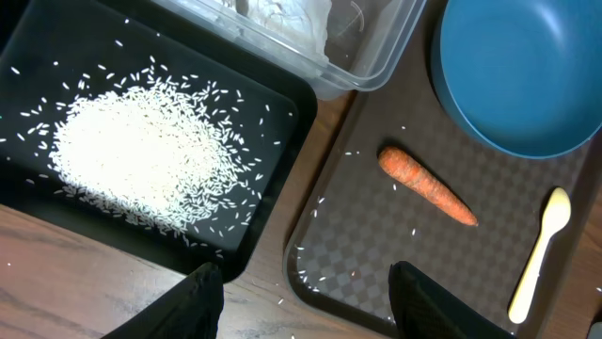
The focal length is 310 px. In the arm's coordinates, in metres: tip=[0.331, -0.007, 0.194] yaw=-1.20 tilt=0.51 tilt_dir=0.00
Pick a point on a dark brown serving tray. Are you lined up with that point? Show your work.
Dark brown serving tray: at (356, 239)
Where the gripper would land: (260, 208)
Error right in the picture ≈ 0.097 m
Error up in the picture ≈ -0.033 m
Picture right, in the arm's axes = (cos(yaw), sin(yaw)) = (cos(-1.20), sin(-1.20)) = (0.362, -0.932)
Picture up, in the arm's axes = (-sin(yaw), cos(yaw)) = (0.932, 0.362)
Move = error right · picture right + error up · picture up = 0.097 · (0.362, -0.932) + (-0.033) · (0.932, 0.362) = (0.004, -0.102) m
Goal = tip + move = (0.331, -0.007) + (0.004, -0.102) = (0.335, -0.109) m
Length of the move = √(0.004² + (-0.102)²) = 0.102 m
Lined up (within 0.02 m)? 0.102 ≥ 0.02, so no
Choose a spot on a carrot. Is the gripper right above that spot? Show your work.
Carrot: at (398, 164)
Where the gripper would land: (260, 208)
Error right in the picture ≈ 0.132 m
Error up in the picture ≈ 0.043 m
Picture right, in the arm's axes = (cos(yaw), sin(yaw)) = (cos(-1.20), sin(-1.20)) = (0.362, -0.932)
Picture up, in the arm's axes = (-sin(yaw), cos(yaw)) = (0.932, 0.362)
Move = error right · picture right + error up · picture up = 0.132 · (0.362, -0.932) + 0.043 · (0.932, 0.362) = (0.088, -0.107) m
Goal = tip + move = (0.331, -0.007) + (0.088, -0.107) = (0.419, -0.114) m
Length of the move = √(0.088² + (-0.107)²) = 0.139 m
Lined up (within 0.02 m)? 0.139 ≥ 0.02, so no
